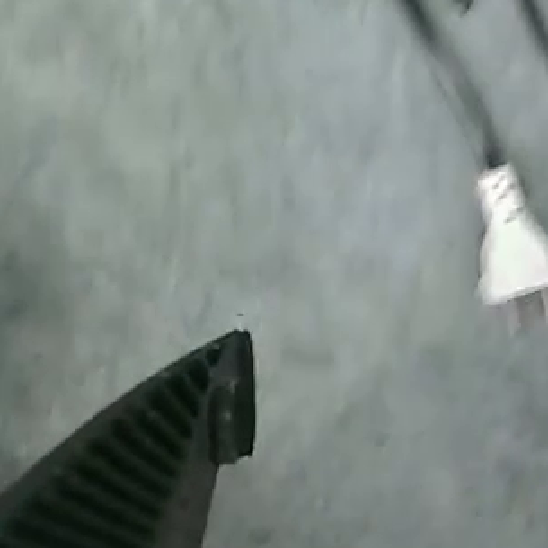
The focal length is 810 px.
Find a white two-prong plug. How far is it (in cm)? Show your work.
Position in the image: (516, 257)
Endpoints: (519, 182), (521, 318)
Size in pixels = sqrt((521 - 519)**2 + (318 - 182)**2) = 136 px
Physical size ~ 4.5 cm
Depth = focal length * physical size / size in pixels = 810 * 4.5 / 136 = 26.8 cm
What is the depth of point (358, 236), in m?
0.25
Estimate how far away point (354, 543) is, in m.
0.27
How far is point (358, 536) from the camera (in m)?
0.27
